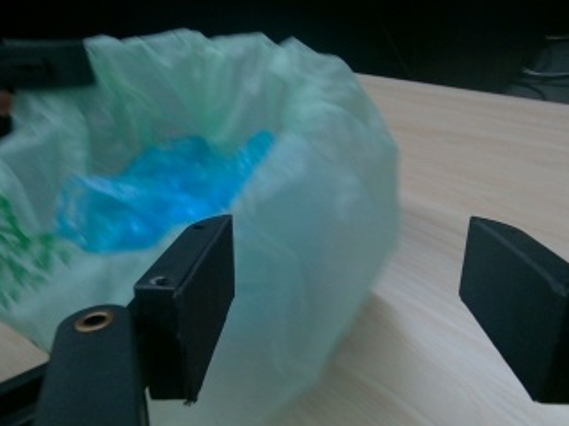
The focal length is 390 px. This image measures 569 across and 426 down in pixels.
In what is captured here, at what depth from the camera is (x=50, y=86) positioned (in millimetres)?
218

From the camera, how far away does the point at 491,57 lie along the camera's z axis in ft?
4.882

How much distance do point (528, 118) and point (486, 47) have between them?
1.309m

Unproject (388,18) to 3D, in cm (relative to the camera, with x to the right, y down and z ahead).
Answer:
(39.0, -72.7, 141.2)

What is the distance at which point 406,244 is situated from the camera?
31.7 centimetres

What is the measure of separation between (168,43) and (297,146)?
0.124 meters

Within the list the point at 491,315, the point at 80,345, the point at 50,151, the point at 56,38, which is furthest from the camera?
the point at 56,38

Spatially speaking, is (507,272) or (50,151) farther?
(50,151)

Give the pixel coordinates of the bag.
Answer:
(317,205)

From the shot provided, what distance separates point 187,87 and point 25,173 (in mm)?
101

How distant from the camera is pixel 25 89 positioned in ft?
0.714

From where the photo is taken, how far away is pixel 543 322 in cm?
6.6

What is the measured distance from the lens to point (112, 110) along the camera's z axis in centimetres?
24.2

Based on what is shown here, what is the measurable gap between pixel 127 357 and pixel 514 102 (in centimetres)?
49.5

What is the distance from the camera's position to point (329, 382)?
0.249m

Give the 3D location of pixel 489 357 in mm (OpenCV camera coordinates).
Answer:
(128, 90, 231)

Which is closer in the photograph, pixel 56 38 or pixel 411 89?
pixel 411 89

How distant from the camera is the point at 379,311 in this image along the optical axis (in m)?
0.277
